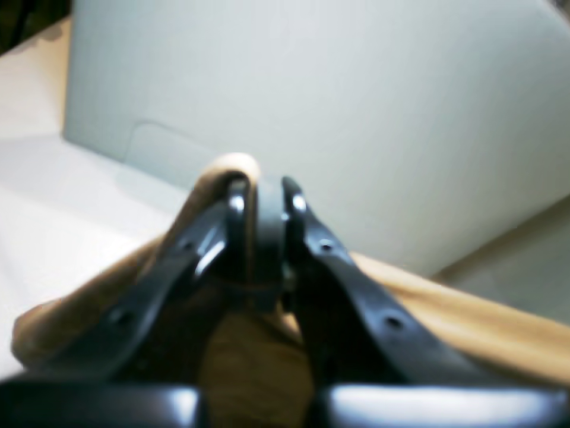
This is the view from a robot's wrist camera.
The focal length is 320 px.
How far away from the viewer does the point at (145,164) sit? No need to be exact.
Roughly 52 centimeters.
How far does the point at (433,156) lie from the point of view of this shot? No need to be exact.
The camera is 52 centimeters from the point at (433,156).
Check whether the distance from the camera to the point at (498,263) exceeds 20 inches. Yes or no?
Yes
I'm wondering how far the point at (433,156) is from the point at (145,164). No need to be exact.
About 46 centimeters, straight-line.
